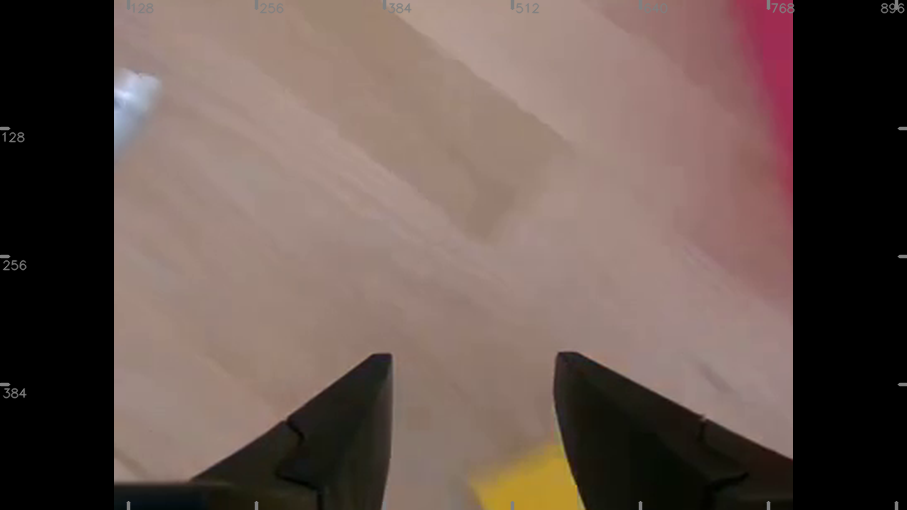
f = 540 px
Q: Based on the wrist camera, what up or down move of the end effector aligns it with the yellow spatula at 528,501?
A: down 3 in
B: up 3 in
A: A
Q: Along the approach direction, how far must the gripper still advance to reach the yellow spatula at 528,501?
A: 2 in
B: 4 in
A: A
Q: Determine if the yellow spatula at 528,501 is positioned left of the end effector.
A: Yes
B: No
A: B
